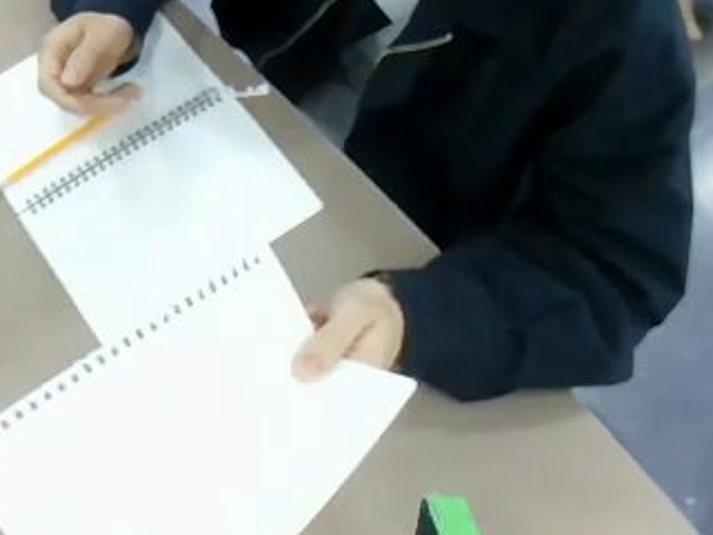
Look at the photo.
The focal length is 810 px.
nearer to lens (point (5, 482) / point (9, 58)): Point (5, 482)
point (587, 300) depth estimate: 588 mm
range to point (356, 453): 580 mm
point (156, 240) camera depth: 649 mm
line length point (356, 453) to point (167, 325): 179 mm
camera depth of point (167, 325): 618 mm
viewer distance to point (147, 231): 652 mm
